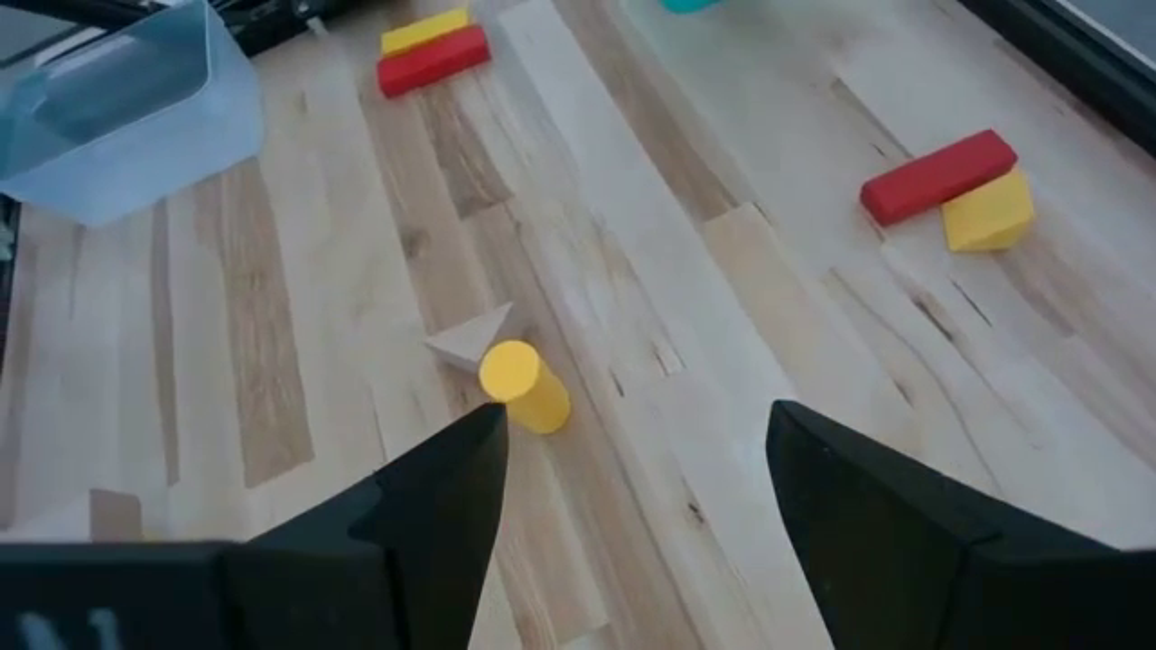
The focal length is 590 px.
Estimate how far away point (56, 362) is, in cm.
43.0
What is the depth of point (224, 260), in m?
0.435
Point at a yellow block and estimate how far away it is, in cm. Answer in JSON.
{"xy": [519, 380], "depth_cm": 27.2}
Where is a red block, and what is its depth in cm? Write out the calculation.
Location: (972, 161)
Edge pixels: (868, 207), (1009, 147)
Size in pixels = √((1009 - 868)² + (207 - 147)²) = 153 px
Actual size ≈ 7.9 cm
Depth = focal length · actual size / size in pixels = 590 · 7.9 / 153 = 30.5 cm
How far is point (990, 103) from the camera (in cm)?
34.7
